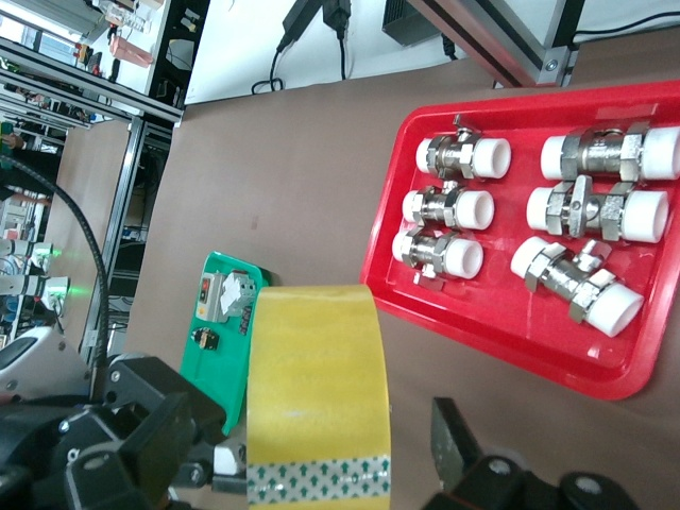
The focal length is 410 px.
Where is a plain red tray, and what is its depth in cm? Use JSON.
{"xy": [487, 312], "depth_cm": 43.5}
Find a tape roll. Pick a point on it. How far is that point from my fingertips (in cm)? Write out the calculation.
Where the fingertips would meet: at (315, 406), depth ~ 16.4 cm
Tape roll: at (317, 379), depth ~ 14.1 cm
Forward = object depth - fingertip depth = 14.1 - 16.4 = -2.3 cm
Right of the fingertips ~ 0.2 cm
Down from the fingertips ~ -1.8 cm
Total distance = sqrt(forward**2 + right**2 + down**2) = sqrt((-2.3)**2 + 0.2**2 + (-1.8)**2) = 2.9 cm
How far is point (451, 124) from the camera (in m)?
0.49
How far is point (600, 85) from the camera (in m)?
0.39
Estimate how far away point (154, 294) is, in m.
1.23
